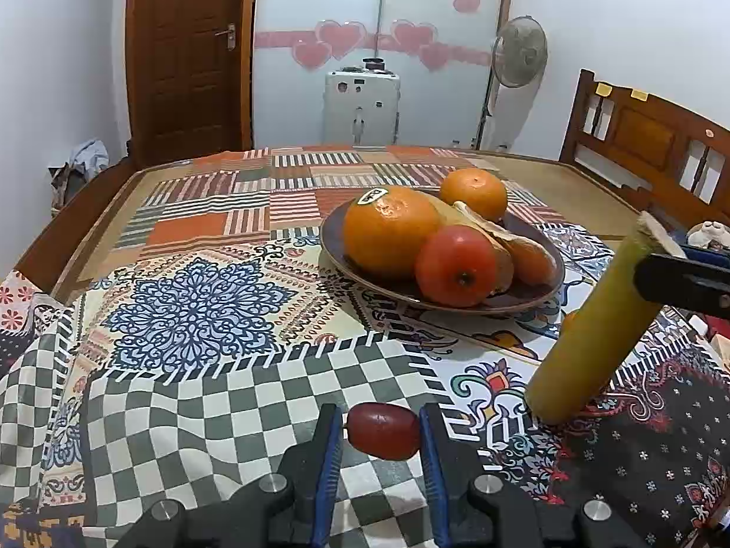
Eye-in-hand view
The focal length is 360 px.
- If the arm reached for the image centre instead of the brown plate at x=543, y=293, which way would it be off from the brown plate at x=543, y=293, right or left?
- left
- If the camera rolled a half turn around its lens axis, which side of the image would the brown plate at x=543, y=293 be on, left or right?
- left
